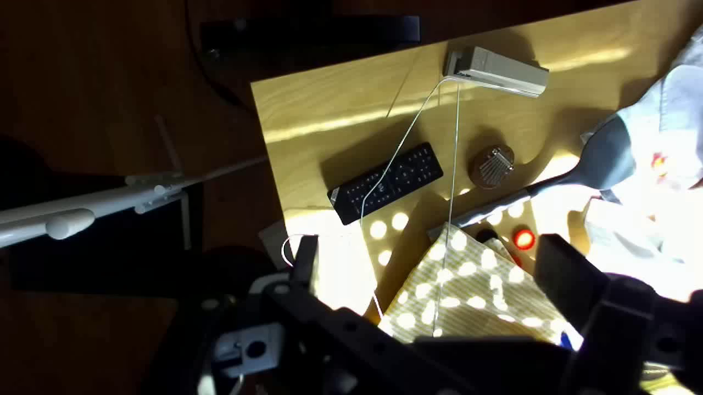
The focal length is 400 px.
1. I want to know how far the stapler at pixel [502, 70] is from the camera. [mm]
528 millimetres
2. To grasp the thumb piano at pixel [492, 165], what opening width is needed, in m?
0.071 metres
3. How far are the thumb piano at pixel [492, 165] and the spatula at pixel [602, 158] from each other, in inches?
6.3 inches
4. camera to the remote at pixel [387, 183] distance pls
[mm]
556 millimetres
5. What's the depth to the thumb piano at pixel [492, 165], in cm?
56.8 centimetres
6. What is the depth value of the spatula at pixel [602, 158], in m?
0.574 metres
